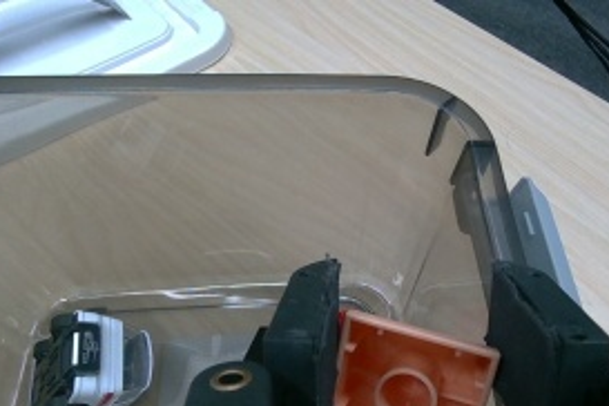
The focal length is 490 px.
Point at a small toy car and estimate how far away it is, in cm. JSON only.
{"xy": [94, 355], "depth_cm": 19.9}
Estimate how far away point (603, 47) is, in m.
1.46
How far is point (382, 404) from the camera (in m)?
0.09
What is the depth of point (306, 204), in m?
0.23
